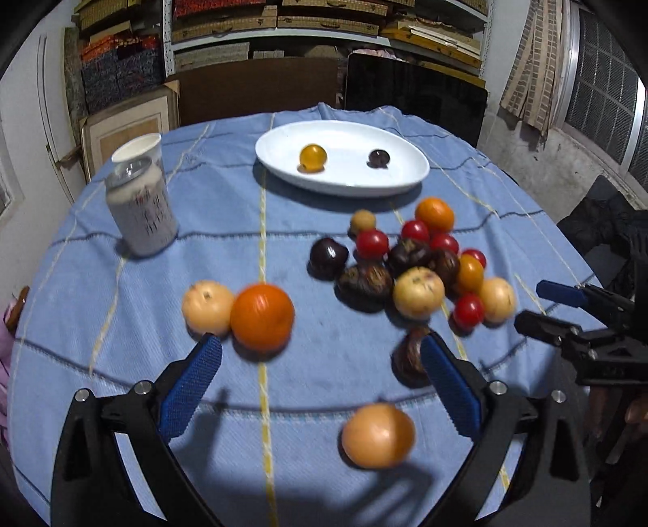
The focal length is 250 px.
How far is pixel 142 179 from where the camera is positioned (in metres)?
0.170

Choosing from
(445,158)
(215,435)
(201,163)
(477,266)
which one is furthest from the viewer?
(445,158)

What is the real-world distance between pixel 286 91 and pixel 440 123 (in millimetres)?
919

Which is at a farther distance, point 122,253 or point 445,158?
point 445,158

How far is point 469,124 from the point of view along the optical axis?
1224 mm

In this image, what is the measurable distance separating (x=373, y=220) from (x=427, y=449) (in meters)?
0.205

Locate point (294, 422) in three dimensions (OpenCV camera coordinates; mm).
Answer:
(-16, 99, 137)

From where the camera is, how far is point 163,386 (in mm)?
65

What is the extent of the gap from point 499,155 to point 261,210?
176.6cm

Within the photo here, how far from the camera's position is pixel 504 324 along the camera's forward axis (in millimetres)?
189

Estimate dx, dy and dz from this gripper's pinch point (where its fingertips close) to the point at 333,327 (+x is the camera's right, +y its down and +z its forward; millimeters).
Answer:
(10, 11, 55)

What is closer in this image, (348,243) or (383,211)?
(348,243)

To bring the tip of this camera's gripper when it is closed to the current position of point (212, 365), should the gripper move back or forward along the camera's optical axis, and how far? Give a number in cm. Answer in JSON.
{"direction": "back", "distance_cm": 3.3}

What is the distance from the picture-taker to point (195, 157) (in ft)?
1.198

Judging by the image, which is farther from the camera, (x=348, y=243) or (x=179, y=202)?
(x=179, y=202)

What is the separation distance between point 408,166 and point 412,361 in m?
0.308

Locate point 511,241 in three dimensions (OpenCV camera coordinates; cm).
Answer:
(26.9, -3.6, 27.3)

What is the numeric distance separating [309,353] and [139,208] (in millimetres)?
193

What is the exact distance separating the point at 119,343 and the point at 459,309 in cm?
28.7

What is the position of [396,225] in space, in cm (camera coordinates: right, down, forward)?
(8.7, -4.7, 27.1)

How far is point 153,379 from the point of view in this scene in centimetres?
14.0

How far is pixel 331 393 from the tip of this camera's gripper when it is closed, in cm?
5.5

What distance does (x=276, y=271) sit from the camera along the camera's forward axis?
21.7cm

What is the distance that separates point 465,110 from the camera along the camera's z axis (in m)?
1.145

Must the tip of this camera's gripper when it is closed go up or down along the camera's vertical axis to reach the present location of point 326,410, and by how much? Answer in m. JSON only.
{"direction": "down", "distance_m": 0.059}

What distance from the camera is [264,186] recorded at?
1.001 ft

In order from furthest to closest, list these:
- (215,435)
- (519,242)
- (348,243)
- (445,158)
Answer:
(445,158)
(519,242)
(348,243)
(215,435)
